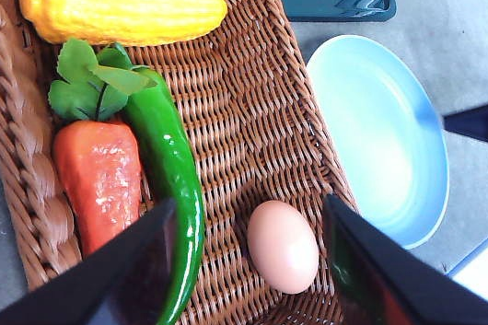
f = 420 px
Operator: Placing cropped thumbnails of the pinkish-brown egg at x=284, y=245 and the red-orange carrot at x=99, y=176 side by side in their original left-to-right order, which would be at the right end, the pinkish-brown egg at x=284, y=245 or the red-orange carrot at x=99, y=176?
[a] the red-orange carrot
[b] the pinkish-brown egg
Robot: b
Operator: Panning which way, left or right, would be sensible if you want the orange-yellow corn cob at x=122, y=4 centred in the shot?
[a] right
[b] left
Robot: b
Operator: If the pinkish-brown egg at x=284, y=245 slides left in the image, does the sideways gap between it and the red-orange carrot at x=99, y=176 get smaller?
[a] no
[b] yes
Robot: b
